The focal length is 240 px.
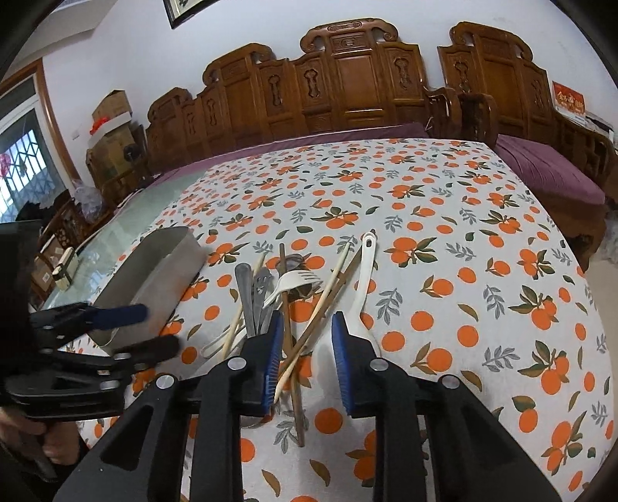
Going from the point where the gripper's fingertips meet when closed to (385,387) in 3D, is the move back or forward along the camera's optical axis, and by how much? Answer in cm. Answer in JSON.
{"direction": "back", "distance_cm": 6.6}

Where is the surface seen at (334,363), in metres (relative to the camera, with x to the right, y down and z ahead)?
(0.022, 0.084, 0.181)

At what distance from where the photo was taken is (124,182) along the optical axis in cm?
142.9

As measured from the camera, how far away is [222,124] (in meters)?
1.297

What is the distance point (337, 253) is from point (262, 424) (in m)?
0.195

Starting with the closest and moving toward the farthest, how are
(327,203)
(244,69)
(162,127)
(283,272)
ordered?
(283,272)
(327,203)
(244,69)
(162,127)

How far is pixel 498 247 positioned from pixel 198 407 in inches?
12.24

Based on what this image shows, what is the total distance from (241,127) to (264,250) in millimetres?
1308

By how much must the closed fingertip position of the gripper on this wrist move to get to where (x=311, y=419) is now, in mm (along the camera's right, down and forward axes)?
(2, 83, 21)

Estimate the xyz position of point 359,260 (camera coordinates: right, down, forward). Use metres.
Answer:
(0.057, 0.000, 0.257)

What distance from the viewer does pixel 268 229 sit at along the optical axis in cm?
34.4

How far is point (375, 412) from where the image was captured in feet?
0.202

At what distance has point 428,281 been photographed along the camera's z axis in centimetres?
21.4

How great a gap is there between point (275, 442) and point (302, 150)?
63.7cm

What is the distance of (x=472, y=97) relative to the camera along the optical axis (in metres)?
0.490

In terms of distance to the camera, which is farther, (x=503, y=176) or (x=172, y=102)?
(x=172, y=102)

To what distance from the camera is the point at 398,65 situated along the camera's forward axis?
32.25 inches

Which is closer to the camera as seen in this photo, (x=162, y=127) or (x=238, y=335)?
(x=238, y=335)

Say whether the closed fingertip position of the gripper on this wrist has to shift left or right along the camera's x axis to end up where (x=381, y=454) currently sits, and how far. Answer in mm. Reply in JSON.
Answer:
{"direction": "right", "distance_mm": 17}

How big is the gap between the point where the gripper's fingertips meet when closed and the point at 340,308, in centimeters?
9.5

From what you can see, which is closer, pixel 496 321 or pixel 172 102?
pixel 496 321

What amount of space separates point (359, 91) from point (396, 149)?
0.778 m

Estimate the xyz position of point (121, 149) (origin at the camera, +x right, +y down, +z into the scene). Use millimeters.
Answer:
(-1584, -951, 1396)

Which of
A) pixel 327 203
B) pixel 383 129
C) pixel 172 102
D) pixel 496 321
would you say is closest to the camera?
pixel 496 321

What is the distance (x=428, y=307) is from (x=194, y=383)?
0.195 metres

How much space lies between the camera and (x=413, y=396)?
58 mm

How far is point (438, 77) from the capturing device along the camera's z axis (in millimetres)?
811
